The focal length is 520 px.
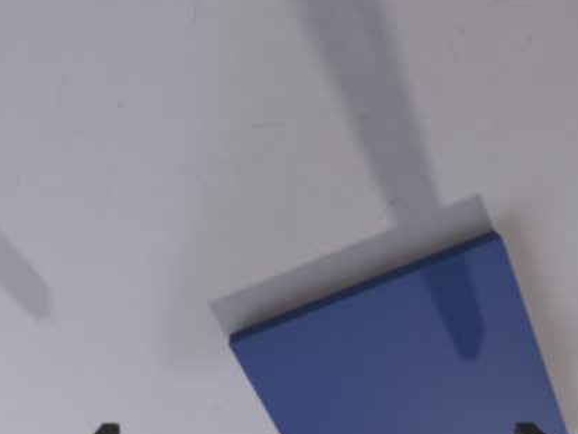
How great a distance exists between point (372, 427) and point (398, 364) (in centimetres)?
2.1

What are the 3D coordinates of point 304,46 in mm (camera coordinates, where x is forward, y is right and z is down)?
(108, 3, -36)

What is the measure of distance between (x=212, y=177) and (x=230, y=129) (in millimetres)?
12

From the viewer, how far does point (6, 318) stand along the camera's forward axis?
130 millimetres

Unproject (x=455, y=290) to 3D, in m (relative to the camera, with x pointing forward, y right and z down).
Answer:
(0.125, 0.039, 0.017)

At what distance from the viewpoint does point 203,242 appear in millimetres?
124

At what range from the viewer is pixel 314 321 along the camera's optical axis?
12.7 cm

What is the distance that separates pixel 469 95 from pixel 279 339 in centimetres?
7.2

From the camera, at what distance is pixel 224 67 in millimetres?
109

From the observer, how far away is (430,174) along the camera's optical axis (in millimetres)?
119

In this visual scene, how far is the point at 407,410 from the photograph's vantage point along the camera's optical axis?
0.138 metres

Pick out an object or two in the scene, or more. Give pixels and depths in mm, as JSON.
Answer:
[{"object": "tile", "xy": [405, 381], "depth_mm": 135}]

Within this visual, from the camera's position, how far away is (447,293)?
125mm

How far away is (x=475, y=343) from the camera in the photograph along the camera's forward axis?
0.131 m
